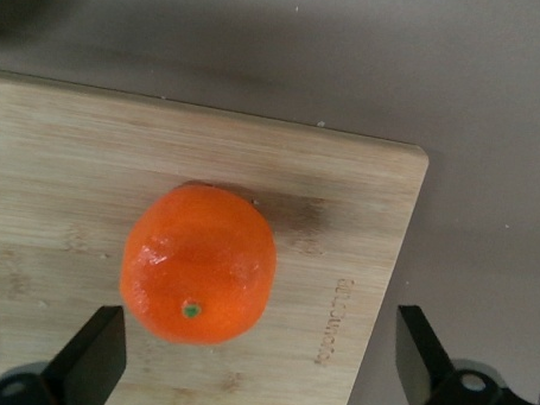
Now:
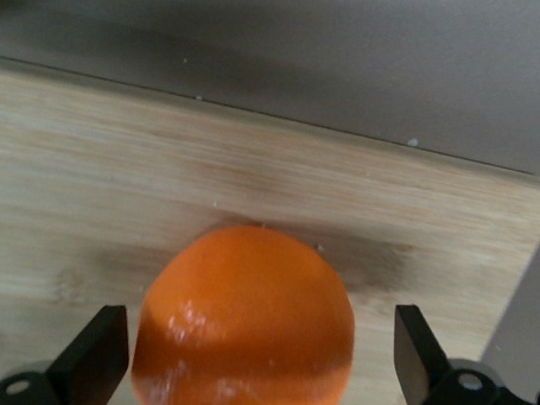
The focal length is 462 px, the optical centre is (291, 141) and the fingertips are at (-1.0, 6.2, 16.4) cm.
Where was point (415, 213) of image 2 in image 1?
[322, 174]
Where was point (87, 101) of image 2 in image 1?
[84, 102]
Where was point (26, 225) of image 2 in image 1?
[44, 192]
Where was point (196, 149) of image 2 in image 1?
[162, 133]
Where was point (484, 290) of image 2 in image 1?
[382, 232]
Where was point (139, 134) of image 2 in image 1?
[121, 124]
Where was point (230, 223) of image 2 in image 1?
[189, 186]
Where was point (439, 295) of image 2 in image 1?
[348, 236]
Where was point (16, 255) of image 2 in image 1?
[37, 215]
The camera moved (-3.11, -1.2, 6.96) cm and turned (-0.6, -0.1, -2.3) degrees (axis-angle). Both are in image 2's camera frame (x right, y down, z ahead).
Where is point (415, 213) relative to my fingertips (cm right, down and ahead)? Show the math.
In image 1: (322, 174)
Lens distortion: small
Without the rotation = (322, 174) rotated by (0.6, 0.1, 2.3) degrees = (322, 170)
Parallax in x = 322 - 415 = -93 px
Pixels from centre = 322 - 291 = 31 px
Depth = (focal length * move right - pixels from centre * move ahead) / parallax = (462 * (-3.11) - 31 * 6.96) / (-93) = (-1436.82 - 215.76) / (-93) = -1652.58 / (-93) = 17.8 cm
Right of the camera = (x - centre x) * depth / focal length = (415 - 291) * 17.8 / 462 = 4.8 cm
Down from the camera = (y - centre y) * depth / focal length = (213 - 141) * 17.8 / 462 = 2.8 cm
Offset = (right, down, depth) - fingertips = (4.8, 2.8, 17.8) - (-1.0, 6.2, 16.4) = (5.8, -3.4, 1.4) cm
Between the fingers? no
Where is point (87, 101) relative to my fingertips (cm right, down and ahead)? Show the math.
In image 1: (84, 102)
Lens distortion: small
Without the rotation = (84, 102) rotated by (0.6, 0.1, 2.3) degrees = (87, 89)
Parallax in y = 89 - 101 = -12 px
Pixels from centre = 89 - 141 = -52 px
Depth = (focal length * move down - pixels from centre * move ahead) / parallax = (462 * (-1.2) - (-52) * 6.96) / (-12) = (-554.4 - (-361.92)) / (-12) = -192.48 / (-12) = 16.0 cm
Right of the camera = (x - centre x) * depth / focal length = (87 - 291) * 16.0 / 462 = -7.1 cm
Down from the camera = (y - centre y) * depth / focal length = (101 - 141) * 16.0 / 462 = -1.4 cm
Offset = (right, down, depth) - fingertips = (-7.1, -1.4, 16.0) - (-1.0, 6.2, 16.4) = (-6.1, -7.6, -0.4) cm
Between the fingers? no
